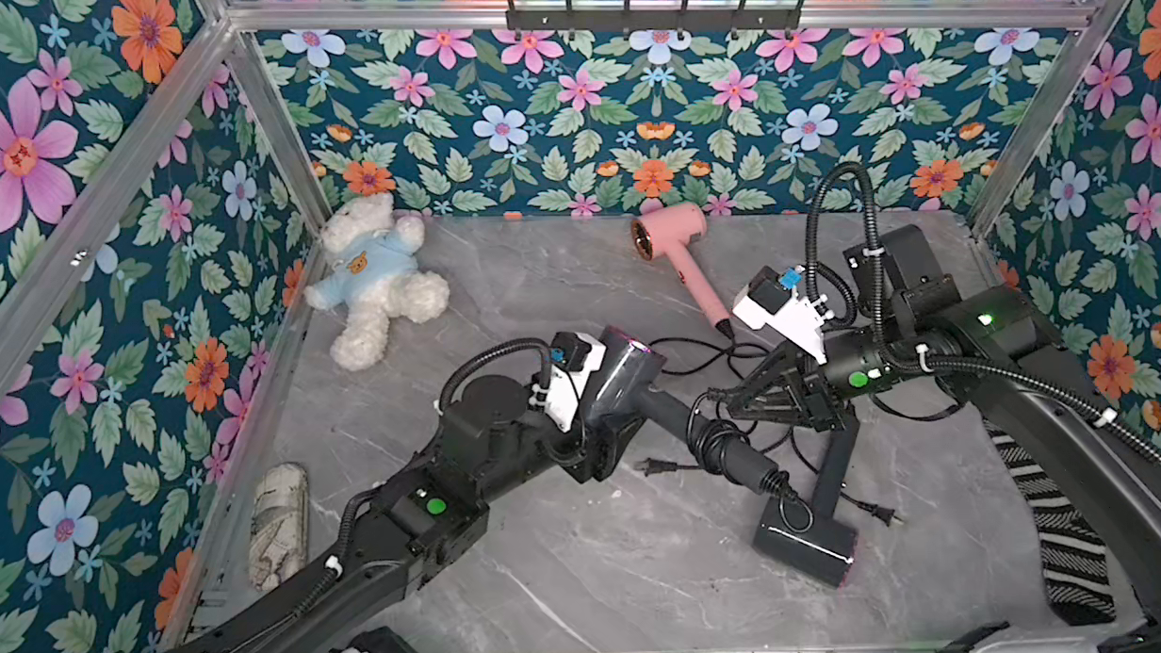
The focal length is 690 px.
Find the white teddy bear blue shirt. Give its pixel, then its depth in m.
(370, 250), 1.067 m
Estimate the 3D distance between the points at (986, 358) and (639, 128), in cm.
74.2
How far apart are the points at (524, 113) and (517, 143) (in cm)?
6.3
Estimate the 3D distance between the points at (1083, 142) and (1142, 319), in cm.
27.6
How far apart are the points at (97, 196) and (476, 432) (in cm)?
49.7
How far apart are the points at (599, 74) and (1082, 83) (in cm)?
70.8
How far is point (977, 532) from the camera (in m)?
0.88
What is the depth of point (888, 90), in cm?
107.0
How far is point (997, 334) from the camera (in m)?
0.50
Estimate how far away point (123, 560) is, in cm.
79.6
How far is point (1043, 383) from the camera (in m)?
0.46
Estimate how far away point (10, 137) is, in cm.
64.7
